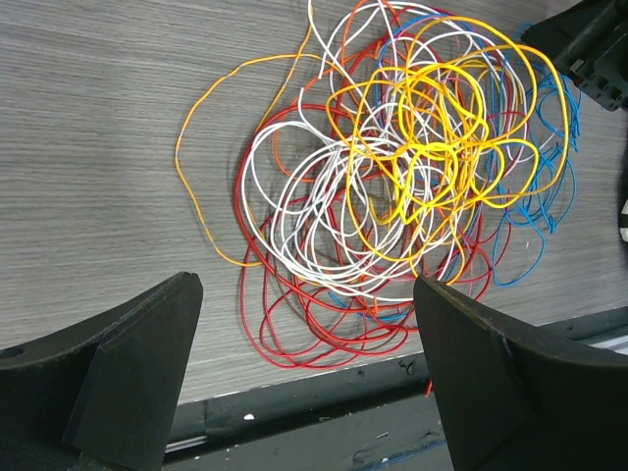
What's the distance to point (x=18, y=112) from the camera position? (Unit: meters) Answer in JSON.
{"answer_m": 0.202}
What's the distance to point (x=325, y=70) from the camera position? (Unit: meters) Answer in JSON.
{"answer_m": 0.276}
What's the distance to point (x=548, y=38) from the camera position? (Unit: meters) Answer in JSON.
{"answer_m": 0.327}
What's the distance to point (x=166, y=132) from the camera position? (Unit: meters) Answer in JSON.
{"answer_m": 0.236}
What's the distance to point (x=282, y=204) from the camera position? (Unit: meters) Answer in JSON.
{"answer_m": 0.279}
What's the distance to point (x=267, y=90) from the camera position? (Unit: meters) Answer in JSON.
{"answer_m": 0.261}
